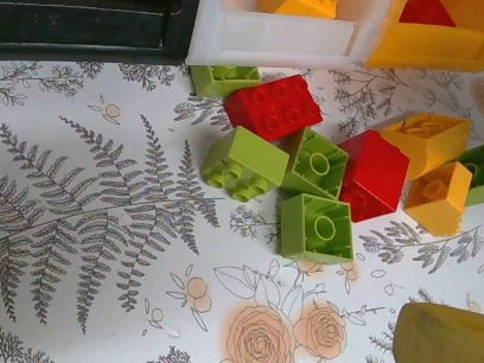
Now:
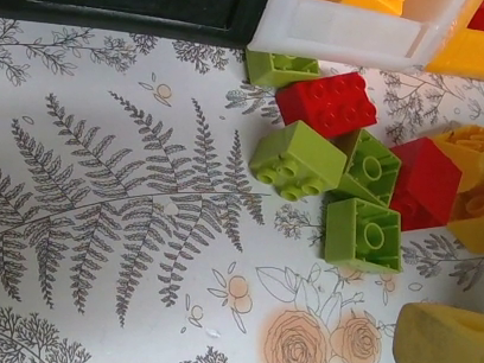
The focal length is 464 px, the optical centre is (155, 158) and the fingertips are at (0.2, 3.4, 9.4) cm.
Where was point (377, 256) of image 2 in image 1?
[332, 247]
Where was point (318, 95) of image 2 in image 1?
[260, 100]
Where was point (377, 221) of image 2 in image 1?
[328, 213]
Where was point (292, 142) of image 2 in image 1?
[233, 147]
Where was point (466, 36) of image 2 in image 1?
[400, 30]
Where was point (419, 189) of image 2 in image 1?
[367, 179]
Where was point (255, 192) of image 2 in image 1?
[208, 197]
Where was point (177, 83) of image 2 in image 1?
[125, 102]
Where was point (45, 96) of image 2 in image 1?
out of view
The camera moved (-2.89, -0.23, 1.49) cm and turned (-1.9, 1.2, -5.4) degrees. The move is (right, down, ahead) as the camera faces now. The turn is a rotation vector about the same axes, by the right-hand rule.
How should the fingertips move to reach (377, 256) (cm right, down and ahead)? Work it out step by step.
Match in image 1: (332, 247)
Lens distortion: small
Without the rotation = (332, 247) rotated by (1.9, -1.2, 5.4) degrees = (312, 246)
Shift in x = 312 − 377 = -65 px
Pixels from centre = 312 − 155 = 157 px
Depth = (focal length × move right − pixels from centre × move ahead) / shift = (464 × (-2.89) − 157 × 1.49) / (-65) = (-1340.96 − 233.93) / (-65) = -1574.89 / (-65) = 24.2 cm
Right of the camera ≈ 11.7 cm
Down from the camera ≈ 5.2 cm
Offset = (right, down, depth) − fingertips = (11.7, 5.2, 24.2) − (0.2, 3.4, 9.4) = (11.5, 1.8, 14.8) cm
If I closed now, would that point be between the fingertips? no
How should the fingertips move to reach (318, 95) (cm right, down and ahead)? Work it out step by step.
Match in image 1: (260, 100)
Lens distortion: small
Without the rotation = (260, 100) rotated by (1.9, -1.2, 5.4) degrees = (256, 94)
Shift in x = 256 − 318 = -62 px
Pixels from centre = 256 − 155 = 101 px
Depth = (focal length × move right − pixels from centre × move ahead) / shift = (464 × (-2.89) − 101 × 1.49) / (-62) = (-1340.96 − 150.49) / (-62) = -1491.45 / (-62) = 24.1 cm
Right of the camera = (x − centre x) × depth / focal length = (318 − 155) × 24.1 / 464 = 8.5 cm
Down from the camera = (y − centre y) × depth / focal length = (95 − 158) × 24.1 / 464 = -3.3 cm
Offset = (right, down, depth) − fingertips = (8.5, -3.3, 24.1) − (0.2, 3.4, 9.4) = (8.3, -6.7, 14.7) cm
If I closed now, would that point be between the fingertips? no
